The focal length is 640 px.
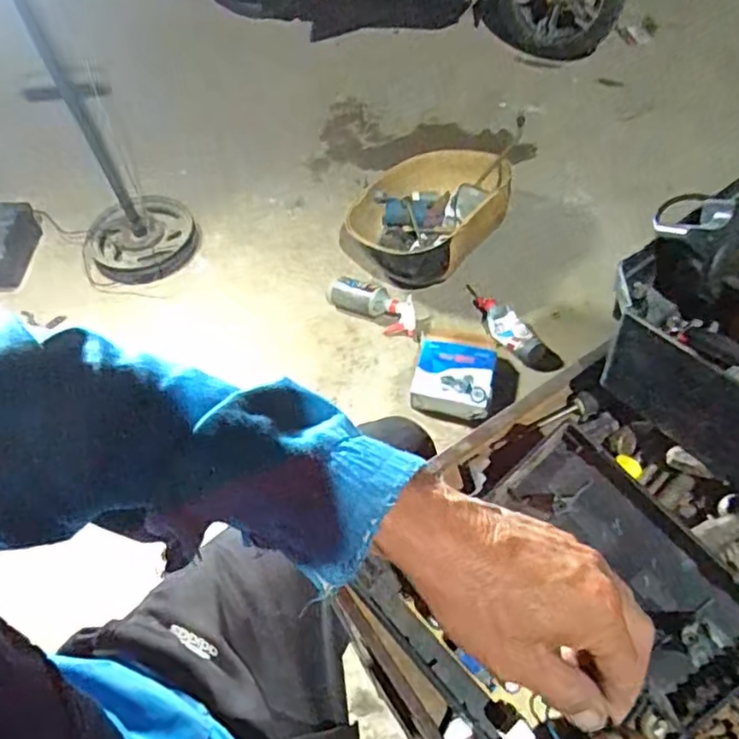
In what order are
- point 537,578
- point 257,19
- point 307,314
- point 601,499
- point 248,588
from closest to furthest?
point 537,578, point 601,499, point 248,588, point 307,314, point 257,19

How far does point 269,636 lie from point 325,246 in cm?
113.0

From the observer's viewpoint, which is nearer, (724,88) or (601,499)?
(601,499)

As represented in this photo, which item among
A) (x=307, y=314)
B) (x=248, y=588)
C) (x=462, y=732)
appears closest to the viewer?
(x=462, y=732)

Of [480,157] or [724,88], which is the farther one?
[724,88]

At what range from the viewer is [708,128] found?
5.723 feet

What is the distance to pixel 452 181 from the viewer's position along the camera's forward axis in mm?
1550

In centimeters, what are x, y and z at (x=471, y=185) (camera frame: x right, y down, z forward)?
(24.8, -44.7, 154.5)

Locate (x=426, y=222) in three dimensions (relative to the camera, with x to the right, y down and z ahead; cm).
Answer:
(13.8, -35.6, 154.6)

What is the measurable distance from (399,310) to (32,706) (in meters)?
1.202

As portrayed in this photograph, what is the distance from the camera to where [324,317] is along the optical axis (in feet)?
4.798

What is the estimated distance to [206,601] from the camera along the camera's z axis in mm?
546

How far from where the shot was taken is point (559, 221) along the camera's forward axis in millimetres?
1535

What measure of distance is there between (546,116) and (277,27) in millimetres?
978

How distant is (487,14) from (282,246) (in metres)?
1.213

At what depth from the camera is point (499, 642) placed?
0.991ft

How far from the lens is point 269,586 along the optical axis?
55.7 centimetres

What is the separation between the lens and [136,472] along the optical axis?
0.313 meters

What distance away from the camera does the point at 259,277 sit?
151.1 centimetres

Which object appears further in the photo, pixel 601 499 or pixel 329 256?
pixel 329 256

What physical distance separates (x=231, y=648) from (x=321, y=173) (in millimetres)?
1482

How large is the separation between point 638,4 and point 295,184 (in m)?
1.512

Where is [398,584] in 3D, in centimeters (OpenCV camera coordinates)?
(1.8, 13.3, 39.5)
